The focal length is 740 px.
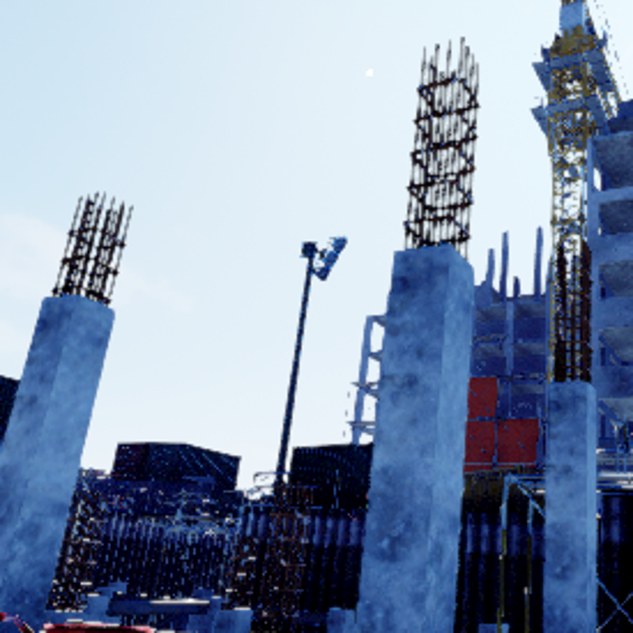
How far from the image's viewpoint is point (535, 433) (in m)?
61.7

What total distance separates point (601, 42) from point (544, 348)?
2815 cm

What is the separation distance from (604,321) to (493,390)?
2697 centimetres

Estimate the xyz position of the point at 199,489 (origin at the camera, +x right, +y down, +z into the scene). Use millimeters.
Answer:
(-6411, 10398, 46320)

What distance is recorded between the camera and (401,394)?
655 centimetres

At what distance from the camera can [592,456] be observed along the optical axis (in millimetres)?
10482

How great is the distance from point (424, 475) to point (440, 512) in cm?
35

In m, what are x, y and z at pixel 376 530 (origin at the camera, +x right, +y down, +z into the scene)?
(0.57, 1.82, 6.24)

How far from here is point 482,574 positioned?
22.9m

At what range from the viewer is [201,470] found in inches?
2055

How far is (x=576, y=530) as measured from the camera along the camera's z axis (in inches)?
392

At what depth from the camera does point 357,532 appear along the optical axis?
1025 inches

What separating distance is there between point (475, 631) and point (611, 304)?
22910 mm

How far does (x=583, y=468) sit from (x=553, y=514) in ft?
2.60

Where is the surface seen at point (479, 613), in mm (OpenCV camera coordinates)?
(5291, 9314, 22518)

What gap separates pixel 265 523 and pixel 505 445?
39421 mm

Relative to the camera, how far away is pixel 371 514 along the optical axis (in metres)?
6.32

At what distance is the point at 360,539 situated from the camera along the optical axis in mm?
25959
